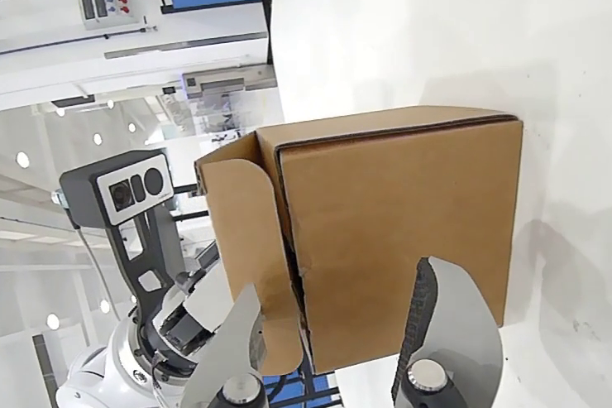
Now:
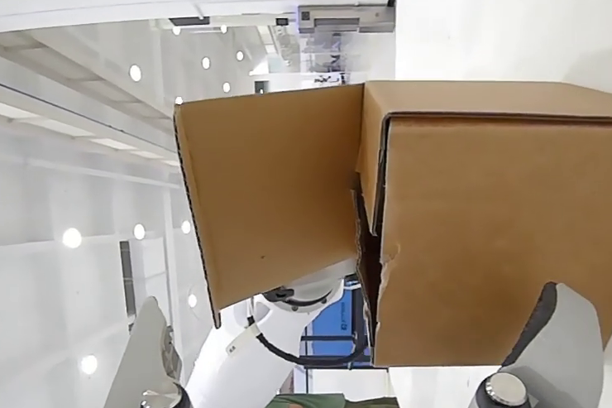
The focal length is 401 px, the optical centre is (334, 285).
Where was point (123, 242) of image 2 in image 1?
[36, 337]
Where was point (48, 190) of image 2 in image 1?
out of view
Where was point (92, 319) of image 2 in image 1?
out of view
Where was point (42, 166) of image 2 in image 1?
out of view
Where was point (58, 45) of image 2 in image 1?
out of view
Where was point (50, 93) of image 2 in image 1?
out of view
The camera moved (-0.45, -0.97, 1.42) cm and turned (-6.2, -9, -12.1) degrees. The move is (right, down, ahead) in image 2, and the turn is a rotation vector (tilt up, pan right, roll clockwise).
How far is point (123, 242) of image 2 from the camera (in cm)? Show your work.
In image 1: (36, 337)
Lens distortion: small
Without the rotation = (36, 337) rotated by (6.2, 9, 12.1) degrees = (124, 240)
Parallax in y = 240 - 242 = -2 px, too small to triangulate
Depth by eye ≈ 469.4 cm
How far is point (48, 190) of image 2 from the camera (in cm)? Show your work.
In image 1: out of view, so can't triangulate
Depth by eye ≈ 388.3 cm
